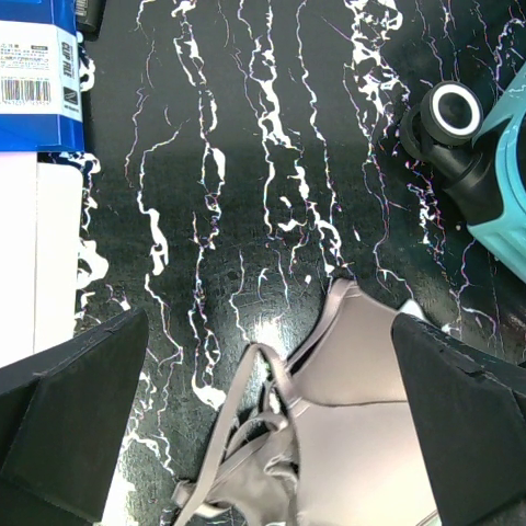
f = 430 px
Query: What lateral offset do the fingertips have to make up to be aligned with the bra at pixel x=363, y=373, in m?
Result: Close to 0.073 m right.
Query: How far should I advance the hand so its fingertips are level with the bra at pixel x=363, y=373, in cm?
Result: 8.1 cm in the pointing direction.
